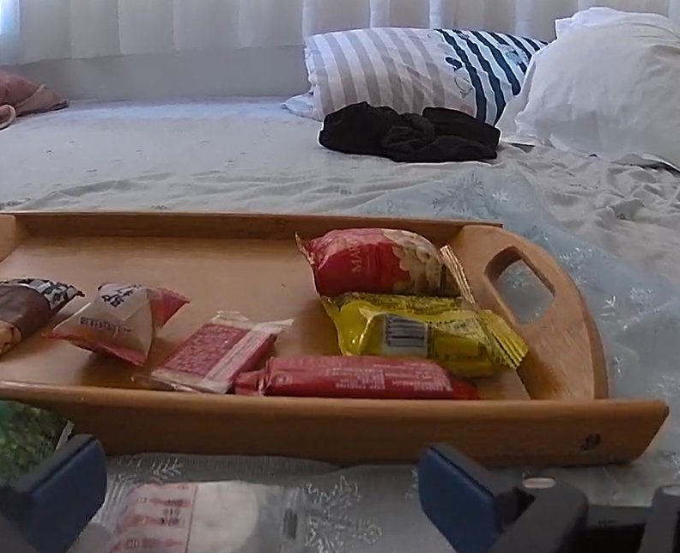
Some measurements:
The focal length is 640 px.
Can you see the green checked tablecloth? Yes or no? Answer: no
How far is the yellow packet from where the picture was taken? Use inches. A rough figure will do. Answer: 10 inches
